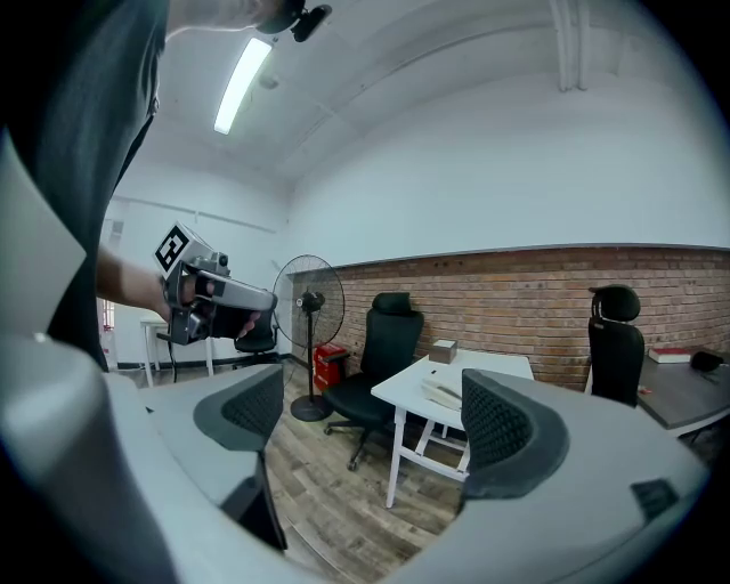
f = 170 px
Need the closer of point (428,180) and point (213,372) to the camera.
point (428,180)
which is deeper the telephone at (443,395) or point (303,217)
point (303,217)
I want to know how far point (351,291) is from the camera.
1.91 metres
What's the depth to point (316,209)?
2.29 metres
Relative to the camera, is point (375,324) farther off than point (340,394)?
yes
